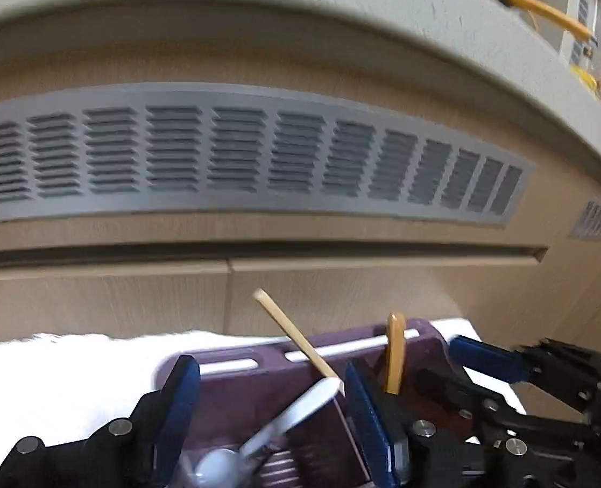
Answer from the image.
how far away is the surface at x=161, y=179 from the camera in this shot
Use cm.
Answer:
I'd estimate 18.7 cm.
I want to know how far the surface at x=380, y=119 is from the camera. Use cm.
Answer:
Somewhere near 20.8 cm.
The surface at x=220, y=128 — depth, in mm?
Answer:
Approximately 182 mm.
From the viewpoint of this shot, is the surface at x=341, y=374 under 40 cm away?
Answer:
Yep.
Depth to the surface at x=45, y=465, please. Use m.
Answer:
Around 0.050 m.
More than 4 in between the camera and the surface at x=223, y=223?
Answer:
Yep.
